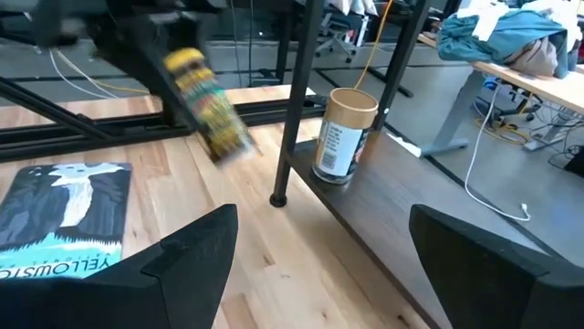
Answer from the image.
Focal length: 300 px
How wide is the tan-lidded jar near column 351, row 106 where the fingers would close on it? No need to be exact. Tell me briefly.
Roughly 5 centimetres.
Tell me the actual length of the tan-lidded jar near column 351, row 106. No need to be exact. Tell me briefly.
Maybe 12 centimetres.
